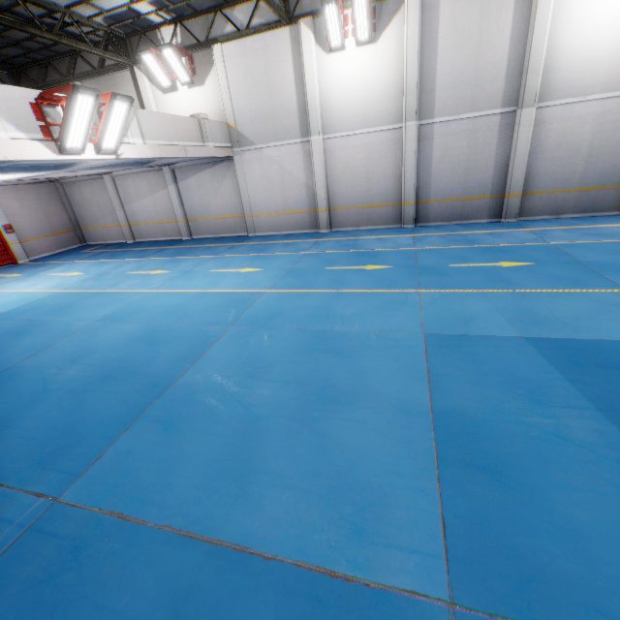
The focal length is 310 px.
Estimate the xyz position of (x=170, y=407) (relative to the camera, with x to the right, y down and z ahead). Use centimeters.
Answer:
(-207, 145, 462)

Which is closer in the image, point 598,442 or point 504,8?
point 598,442

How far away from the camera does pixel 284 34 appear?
12.2 m

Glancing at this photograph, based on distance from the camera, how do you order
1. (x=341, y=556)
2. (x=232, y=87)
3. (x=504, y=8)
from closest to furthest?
(x=341, y=556) → (x=504, y=8) → (x=232, y=87)

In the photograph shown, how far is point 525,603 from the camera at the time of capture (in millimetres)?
2242

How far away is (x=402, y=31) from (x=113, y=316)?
13739mm

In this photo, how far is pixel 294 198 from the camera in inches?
588

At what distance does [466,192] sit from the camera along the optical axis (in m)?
12.9

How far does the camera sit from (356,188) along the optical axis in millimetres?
14000

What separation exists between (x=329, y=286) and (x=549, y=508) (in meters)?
6.35

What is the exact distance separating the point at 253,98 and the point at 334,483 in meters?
15.3

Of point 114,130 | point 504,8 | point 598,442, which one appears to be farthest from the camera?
point 504,8

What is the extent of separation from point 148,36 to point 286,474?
18.5 metres

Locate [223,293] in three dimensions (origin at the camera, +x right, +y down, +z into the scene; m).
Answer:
(-2.48, -0.49, 8.88)

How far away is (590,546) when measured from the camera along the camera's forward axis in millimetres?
2502

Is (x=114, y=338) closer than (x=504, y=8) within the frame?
Yes

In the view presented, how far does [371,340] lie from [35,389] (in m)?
6.02

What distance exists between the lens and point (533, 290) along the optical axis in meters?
6.84

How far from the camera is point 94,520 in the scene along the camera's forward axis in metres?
3.16

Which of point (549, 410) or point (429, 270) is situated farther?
point (429, 270)

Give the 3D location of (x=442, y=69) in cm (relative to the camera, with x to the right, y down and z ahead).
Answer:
(488, -889, 1145)

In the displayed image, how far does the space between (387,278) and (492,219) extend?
7859mm

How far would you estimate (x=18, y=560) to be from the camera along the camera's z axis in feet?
9.50
